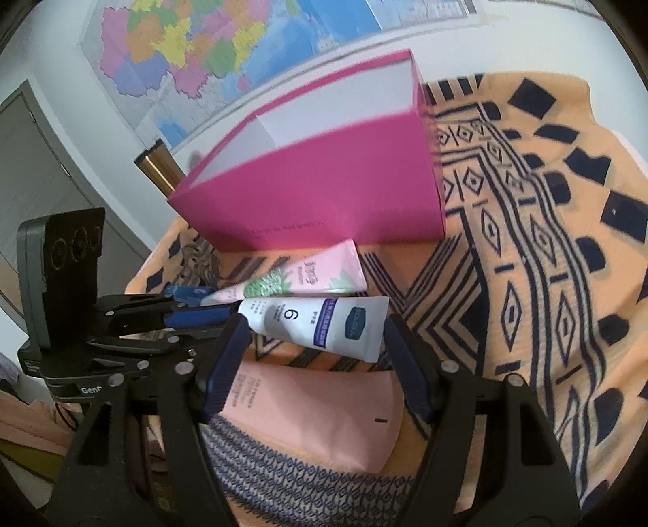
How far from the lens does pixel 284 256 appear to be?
254mm

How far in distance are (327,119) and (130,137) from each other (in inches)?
28.77

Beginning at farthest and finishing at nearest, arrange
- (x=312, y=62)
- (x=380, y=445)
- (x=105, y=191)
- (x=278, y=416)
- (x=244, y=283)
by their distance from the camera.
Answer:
(x=105, y=191) > (x=312, y=62) > (x=244, y=283) > (x=278, y=416) > (x=380, y=445)

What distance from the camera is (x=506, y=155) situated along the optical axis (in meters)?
0.186

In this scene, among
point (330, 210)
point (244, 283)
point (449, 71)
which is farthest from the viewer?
point (449, 71)

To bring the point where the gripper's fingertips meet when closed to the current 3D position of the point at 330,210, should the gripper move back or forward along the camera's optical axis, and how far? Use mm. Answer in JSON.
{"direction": "forward", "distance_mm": 60}

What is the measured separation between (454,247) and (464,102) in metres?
0.244

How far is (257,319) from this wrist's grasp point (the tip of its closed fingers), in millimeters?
41

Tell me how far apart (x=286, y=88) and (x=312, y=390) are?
1.464 ft

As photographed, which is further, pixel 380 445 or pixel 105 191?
pixel 105 191

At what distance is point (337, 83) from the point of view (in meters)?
0.300

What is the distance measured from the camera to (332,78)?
29.5 centimetres

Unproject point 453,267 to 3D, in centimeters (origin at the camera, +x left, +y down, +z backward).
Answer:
(-9.6, 0.9, -15.3)

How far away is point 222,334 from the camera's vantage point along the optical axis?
0.095 meters

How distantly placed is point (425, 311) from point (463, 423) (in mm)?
105

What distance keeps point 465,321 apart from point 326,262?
113 mm

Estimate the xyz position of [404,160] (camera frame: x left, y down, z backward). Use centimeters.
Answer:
(-5.2, -5.5, -13.1)

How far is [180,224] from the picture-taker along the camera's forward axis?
1.673ft

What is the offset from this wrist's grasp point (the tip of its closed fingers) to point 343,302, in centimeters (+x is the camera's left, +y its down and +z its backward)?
(-1.4, -1.1, -0.1)

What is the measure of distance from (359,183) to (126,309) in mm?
194

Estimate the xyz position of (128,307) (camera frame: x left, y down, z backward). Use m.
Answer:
(0.148, 0.042, -0.156)

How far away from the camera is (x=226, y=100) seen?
1.394 ft

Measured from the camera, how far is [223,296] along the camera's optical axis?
0.205m

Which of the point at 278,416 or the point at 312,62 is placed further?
the point at 312,62

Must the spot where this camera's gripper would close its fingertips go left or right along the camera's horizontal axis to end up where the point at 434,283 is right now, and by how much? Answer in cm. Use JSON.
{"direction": "right", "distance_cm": 8.0}

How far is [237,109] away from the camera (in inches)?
17.26

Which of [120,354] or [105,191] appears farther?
[105,191]
